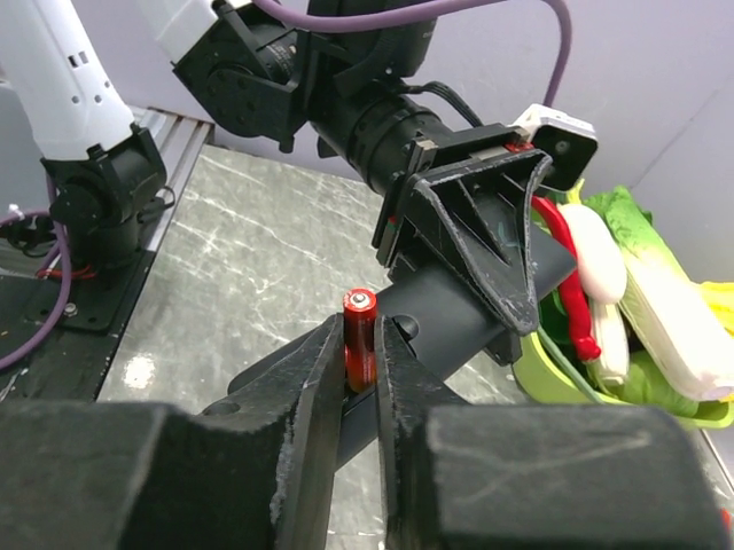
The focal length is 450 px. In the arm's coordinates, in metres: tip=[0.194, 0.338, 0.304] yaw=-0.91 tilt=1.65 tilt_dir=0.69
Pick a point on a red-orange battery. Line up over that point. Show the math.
Red-orange battery: at (360, 303)
Going straight down, the gripper lands at: (359, 328)
Gap right in the picture ≈ -0.003 m
Gap up in the picture ≈ 0.000 m
Picture right, in the arm's axes = (cos(yaw), sin(yaw)) = (cos(-0.91), sin(-0.91)) = (0.614, -0.790)
Picture up, in the arm's axes = (-sin(yaw), cos(yaw)) = (0.790, 0.614)
Move = gap right × picture right + gap up × picture up = -0.003 × (0.614, -0.790) + 0.000 × (0.790, 0.614) = (-0.002, 0.002) m
Target = tip + move = (0.194, 0.338) + (-0.002, 0.002) = (0.192, 0.340) m
Distance to move = √((-0.002)² + 0.002²) = 0.003 m
Lined up before moving (within 0.02 m)? 0.003 < 0.02, so yes
